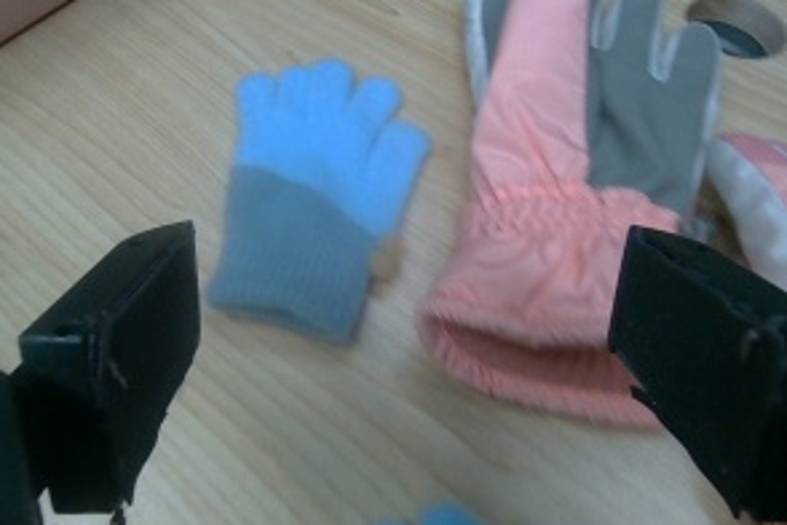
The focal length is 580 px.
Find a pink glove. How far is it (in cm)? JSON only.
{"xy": [515, 312], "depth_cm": 17.1}
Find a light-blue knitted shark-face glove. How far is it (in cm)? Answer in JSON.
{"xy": [330, 159], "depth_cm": 24.0}
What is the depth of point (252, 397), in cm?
20.2
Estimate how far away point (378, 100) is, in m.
0.26
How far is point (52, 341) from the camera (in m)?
0.06
